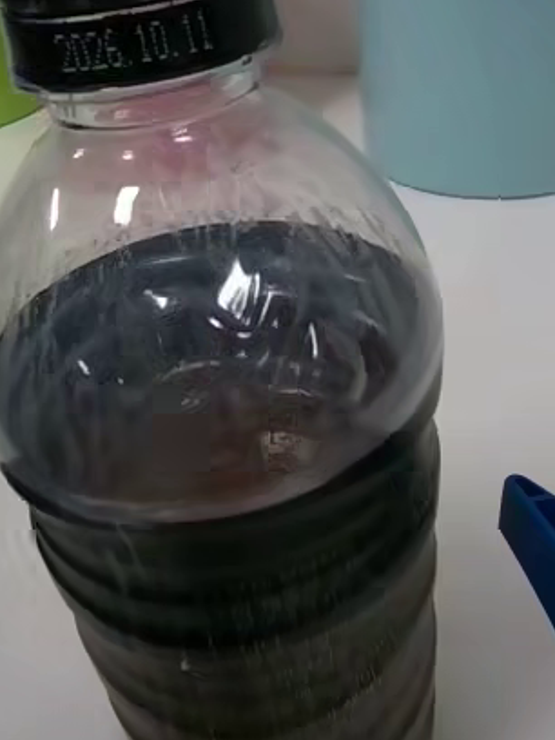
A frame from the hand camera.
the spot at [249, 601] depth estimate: 9.6 cm.
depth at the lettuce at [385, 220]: Not in frame.
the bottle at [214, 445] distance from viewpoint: 8.5 cm.
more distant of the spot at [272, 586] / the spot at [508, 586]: The spot at [508, 586].
